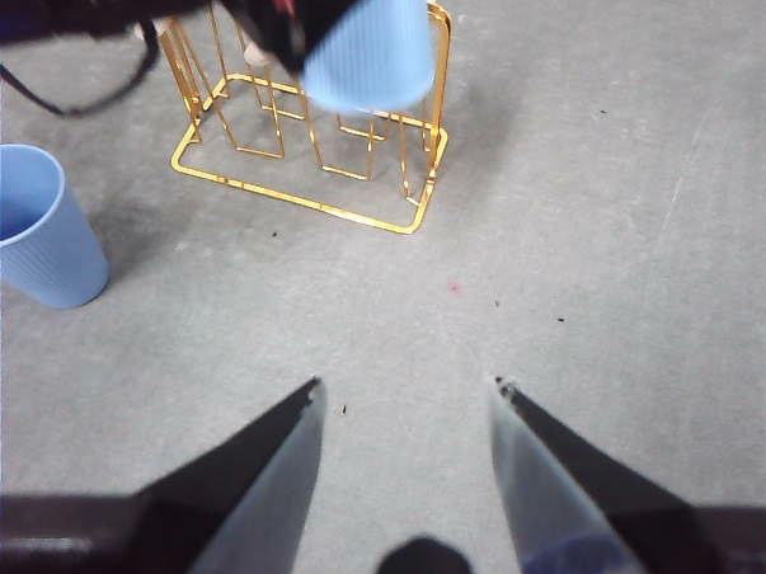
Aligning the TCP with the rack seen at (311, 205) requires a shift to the left.
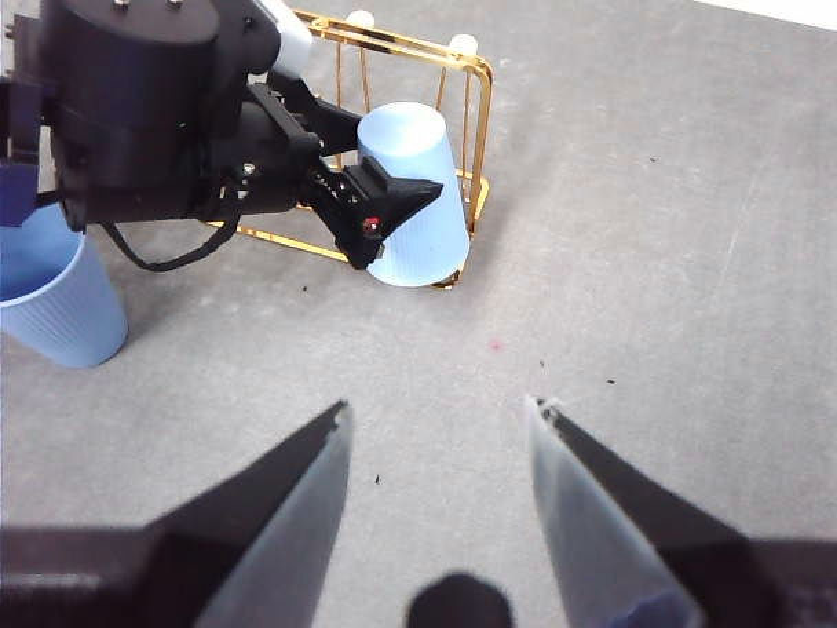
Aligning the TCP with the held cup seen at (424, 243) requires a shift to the left.
